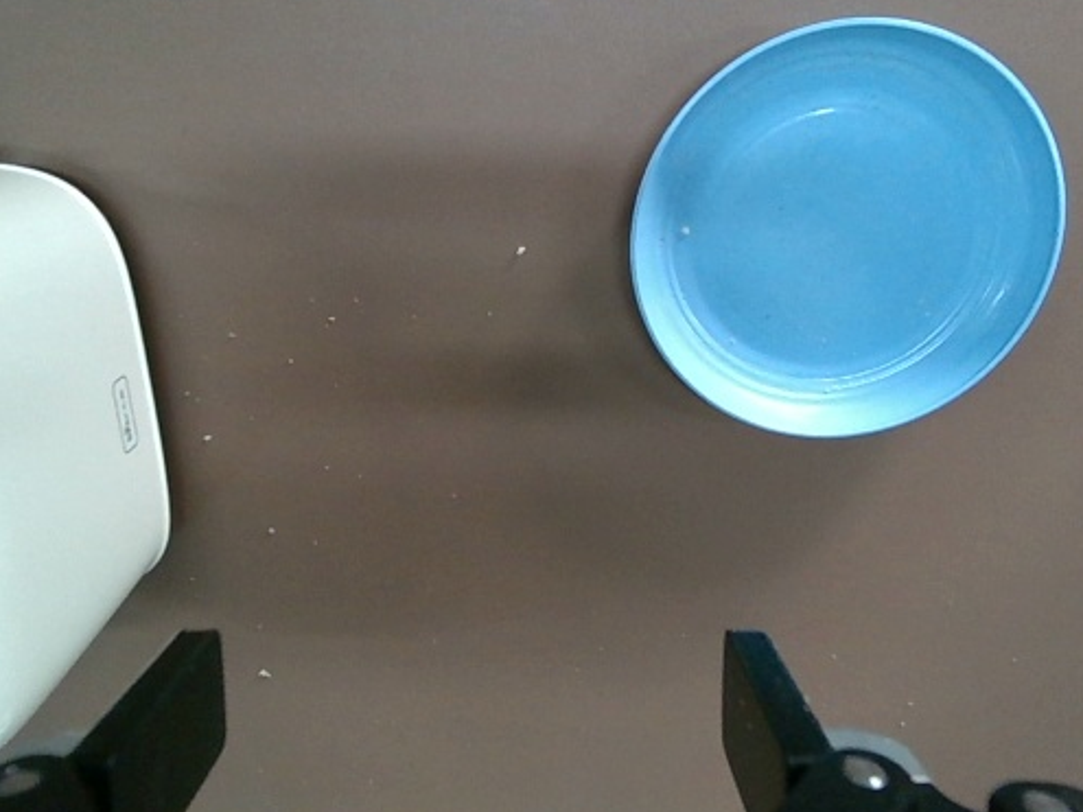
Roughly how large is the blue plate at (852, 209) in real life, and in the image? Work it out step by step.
True size ~ 19.8 cm
Edges: (690, 386), (1005, 70)
Size in pixels = sqrt((1005 - 690)**2 + (386 - 70)**2) = 446 px
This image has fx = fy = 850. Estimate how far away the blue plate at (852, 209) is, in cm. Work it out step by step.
Distance = focal length * true size / size in pixels = 850 * 19.8 / 446 = 37.7 cm
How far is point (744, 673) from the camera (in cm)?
13.5
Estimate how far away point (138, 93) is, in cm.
39.9
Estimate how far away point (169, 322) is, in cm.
43.6
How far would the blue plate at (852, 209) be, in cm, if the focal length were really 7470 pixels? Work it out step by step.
Distance = focal length * true size / size in pixels = 7470 * 19.8 / 446 = 331.6 cm
